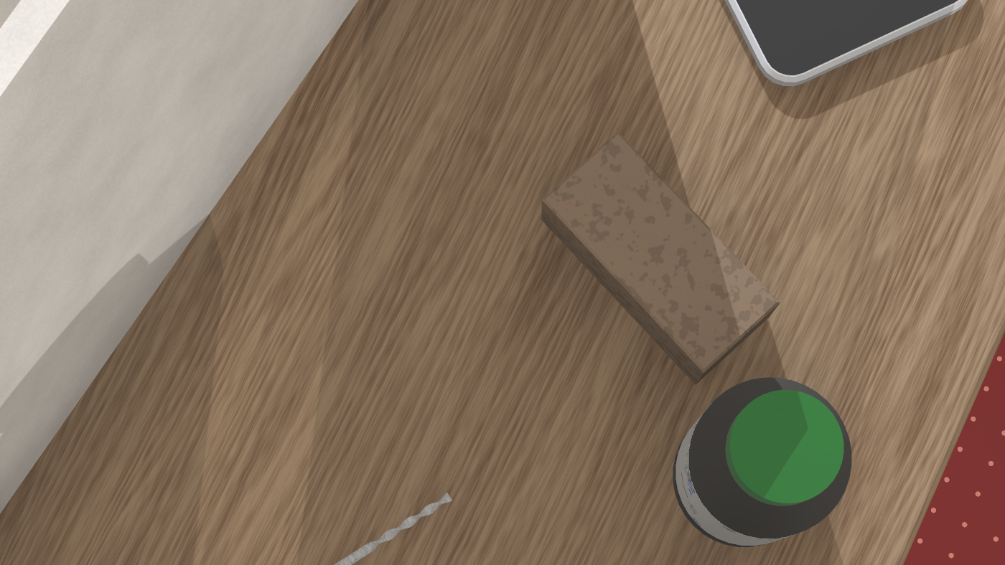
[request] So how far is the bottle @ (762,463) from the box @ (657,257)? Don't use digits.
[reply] one hundred nine millimetres
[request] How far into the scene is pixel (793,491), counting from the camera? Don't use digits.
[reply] five hundred forty-one millimetres
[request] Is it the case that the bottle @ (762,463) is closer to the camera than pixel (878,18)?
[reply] yes
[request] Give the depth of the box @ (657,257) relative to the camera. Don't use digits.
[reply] six hundred thirty-four millimetres
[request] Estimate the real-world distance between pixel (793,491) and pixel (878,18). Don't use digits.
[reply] one hundred ninety-eight millimetres
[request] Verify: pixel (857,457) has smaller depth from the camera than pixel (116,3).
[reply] no
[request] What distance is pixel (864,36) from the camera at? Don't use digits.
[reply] six hundred seventy-one millimetres
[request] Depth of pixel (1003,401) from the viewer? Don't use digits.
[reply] one thousand three hundred eighty-six millimetres
